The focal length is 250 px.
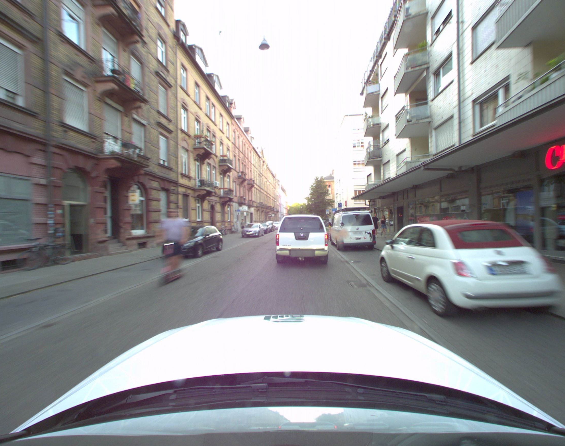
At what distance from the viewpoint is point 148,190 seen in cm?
1484

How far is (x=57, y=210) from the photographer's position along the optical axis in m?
9.26

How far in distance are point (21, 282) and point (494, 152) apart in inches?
571

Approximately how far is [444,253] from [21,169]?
12.3 m

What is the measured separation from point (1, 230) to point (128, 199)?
5523 mm

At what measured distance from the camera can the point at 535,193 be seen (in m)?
7.57

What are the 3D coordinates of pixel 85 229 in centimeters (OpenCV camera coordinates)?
(-878, 27, 1095)

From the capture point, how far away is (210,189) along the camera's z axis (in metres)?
22.0

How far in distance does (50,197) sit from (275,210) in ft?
222

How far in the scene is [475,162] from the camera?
957cm

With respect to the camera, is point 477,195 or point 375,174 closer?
point 477,195

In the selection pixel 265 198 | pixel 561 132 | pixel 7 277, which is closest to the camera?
pixel 561 132

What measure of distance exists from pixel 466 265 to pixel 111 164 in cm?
1321

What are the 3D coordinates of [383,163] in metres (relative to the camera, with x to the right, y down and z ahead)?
(8.26, -4.78, 20.26)

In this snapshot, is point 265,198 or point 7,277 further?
point 265,198

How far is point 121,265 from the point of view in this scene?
29.1 feet

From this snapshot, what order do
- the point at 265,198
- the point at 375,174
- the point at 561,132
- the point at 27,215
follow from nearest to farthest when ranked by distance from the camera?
the point at 561,132 → the point at 27,215 → the point at 375,174 → the point at 265,198

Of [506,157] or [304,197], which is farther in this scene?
[304,197]

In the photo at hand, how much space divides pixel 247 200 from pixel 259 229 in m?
16.4

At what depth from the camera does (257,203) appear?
5078 cm

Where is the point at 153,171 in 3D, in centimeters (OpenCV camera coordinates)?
(-815, -318, 1551)

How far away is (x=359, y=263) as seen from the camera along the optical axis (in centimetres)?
898

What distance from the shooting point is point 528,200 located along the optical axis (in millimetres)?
7883
